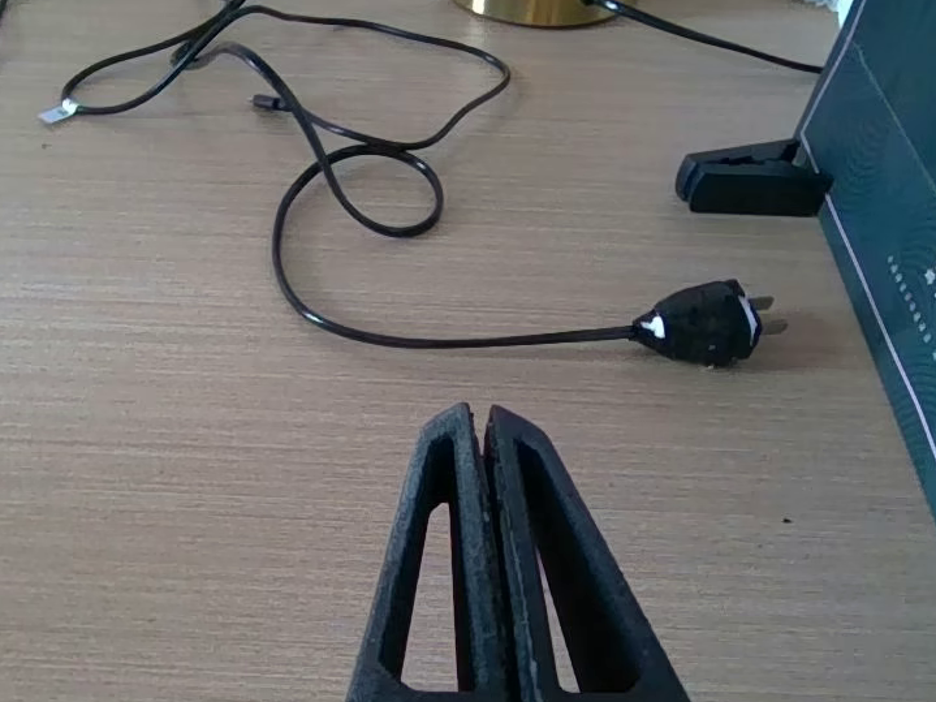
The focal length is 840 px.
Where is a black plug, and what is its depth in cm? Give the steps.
Position in the image: (703, 327)
Edges: (692, 288), (724, 365)
Size in the image = √((724 - 692)² + (365 - 288)²) = 83 px
True size ≈ 3.4 cm
Depth = focal length × true size / size in the image = 840 × 3.4 / 83 = 34.4 cm
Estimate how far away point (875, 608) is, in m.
0.288
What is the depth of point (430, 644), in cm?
26.5
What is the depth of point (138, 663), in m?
0.264
